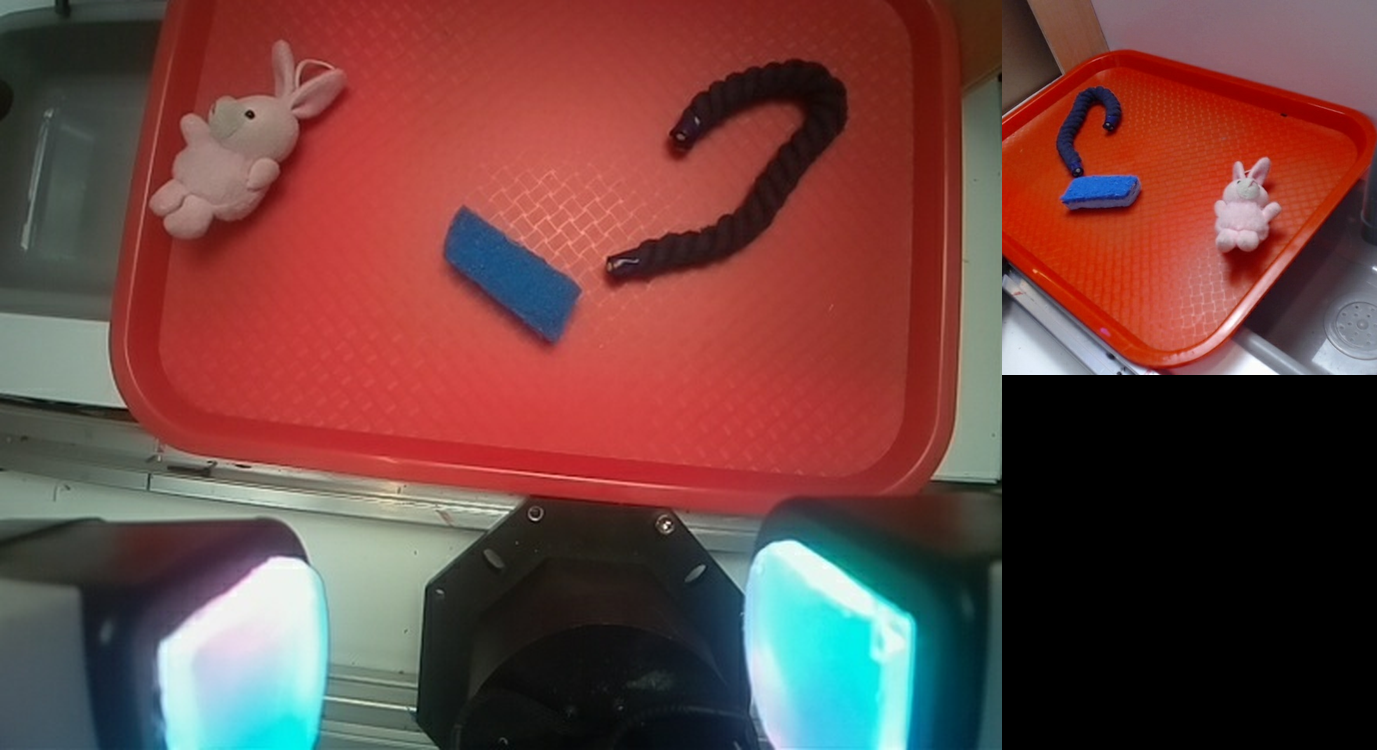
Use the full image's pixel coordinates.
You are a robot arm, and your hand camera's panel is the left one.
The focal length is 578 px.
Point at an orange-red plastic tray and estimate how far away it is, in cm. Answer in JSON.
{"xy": [545, 437], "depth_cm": 28.8}
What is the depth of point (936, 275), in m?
0.283
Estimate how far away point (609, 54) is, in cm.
29.9
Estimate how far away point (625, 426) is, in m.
0.288
